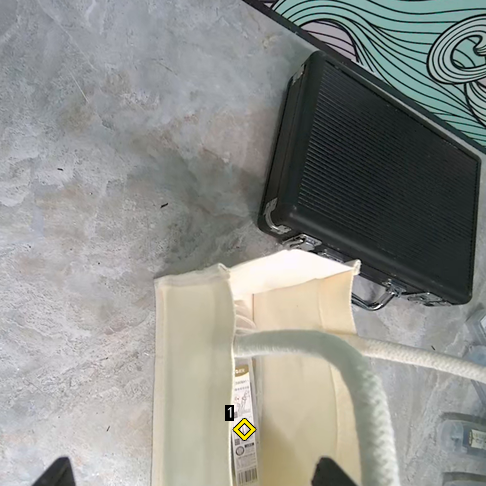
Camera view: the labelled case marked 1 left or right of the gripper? right
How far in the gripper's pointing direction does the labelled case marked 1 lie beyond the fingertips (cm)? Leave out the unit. 17.0
